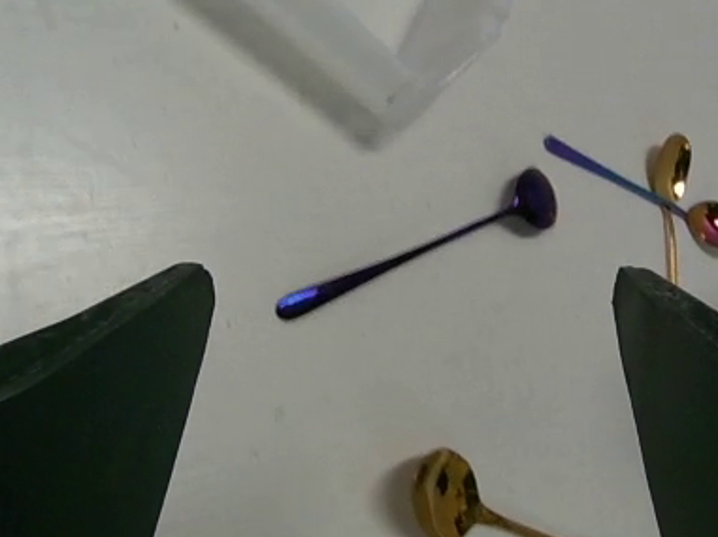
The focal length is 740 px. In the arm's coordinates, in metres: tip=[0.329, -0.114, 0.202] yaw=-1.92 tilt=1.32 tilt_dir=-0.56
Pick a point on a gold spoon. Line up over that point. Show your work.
Gold spoon: at (447, 507)
Spot straight below the gripper: (113, 371)
Error right in the picture ≈ 0.154 m
Error up in the picture ≈ -0.051 m
Picture right, in the arm's axes = (cos(yaw), sin(yaw)) = (cos(-1.92), sin(-1.92)) = (-0.342, -0.940)
Picture up, in the arm's axes = (-sin(yaw), cos(yaw)) = (0.940, -0.342)
Move = error right * picture right + error up * picture up = 0.154 * (-0.342, -0.940) + (-0.051) * (0.940, -0.342) = (-0.101, -0.127) m
Goal = tip + move = (0.329, -0.114) + (-0.101, -0.127) = (0.228, -0.241) m
Length of the move = sqrt((-0.101)^2 + (-0.127)^2) = 0.162 m
Lined up before moving (within 0.02 m)? 0.162 >= 0.02, so no
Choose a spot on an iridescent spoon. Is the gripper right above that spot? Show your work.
Iridescent spoon: at (532, 202)
Spot straight below the gripper: (113, 371)
Error right in the picture ≈ 0.218 m
Error up in the picture ≈ 0.117 m
Picture right, in the arm's axes = (cos(yaw), sin(yaw)) = (cos(-1.92), sin(-1.92)) = (-0.342, -0.940)
Picture up, in the arm's axes = (-sin(yaw), cos(yaw)) = (0.940, -0.342)
Move = error right * picture right + error up * picture up = 0.218 * (-0.342, -0.940) + 0.117 * (0.940, -0.342) = (0.035, -0.245) m
Goal = tip + move = (0.329, -0.114) + (0.035, -0.245) = (0.364, -0.359) m
Length of the move = sqrt(0.035^2 + (-0.245)^2) = 0.247 m
Lined up (within 0.02 m)? 0.247 >= 0.02, so no
